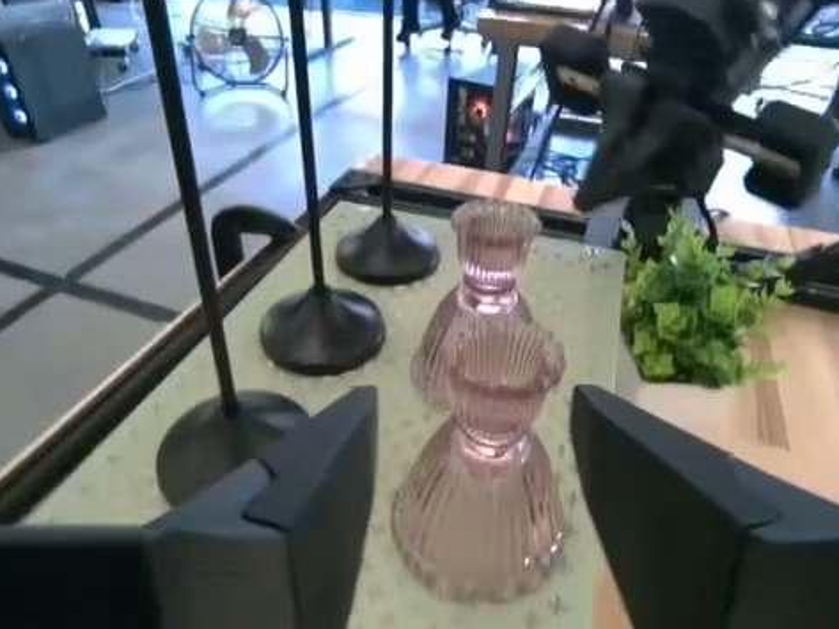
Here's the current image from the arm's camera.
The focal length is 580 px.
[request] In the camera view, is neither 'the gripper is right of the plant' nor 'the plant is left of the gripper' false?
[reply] no
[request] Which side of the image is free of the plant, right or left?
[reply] left
